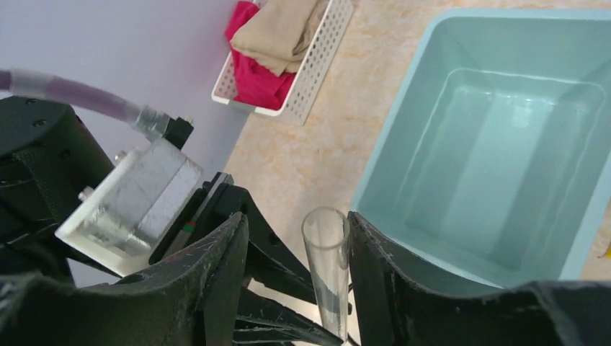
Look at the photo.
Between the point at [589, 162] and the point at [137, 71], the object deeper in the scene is the point at [137, 71].
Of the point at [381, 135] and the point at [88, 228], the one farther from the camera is the point at [381, 135].
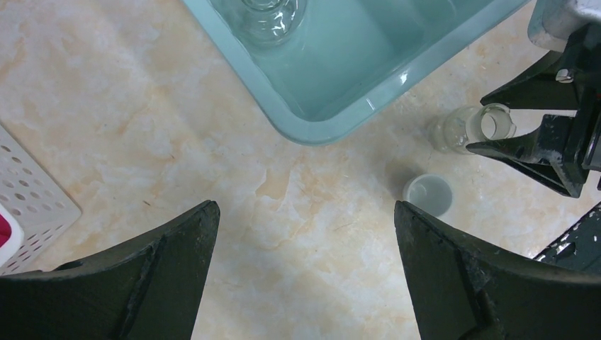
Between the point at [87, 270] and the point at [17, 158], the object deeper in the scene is the point at [17, 158].
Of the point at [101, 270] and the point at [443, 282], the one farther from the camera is the point at [443, 282].
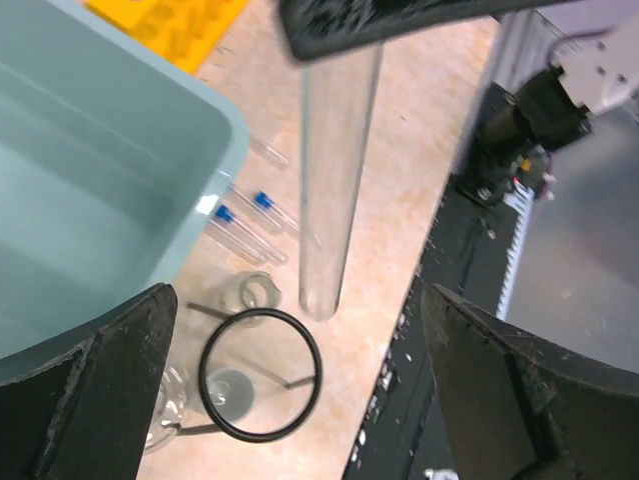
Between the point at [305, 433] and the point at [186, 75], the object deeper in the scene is the point at [305, 433].
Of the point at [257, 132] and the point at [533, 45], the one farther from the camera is the point at [533, 45].
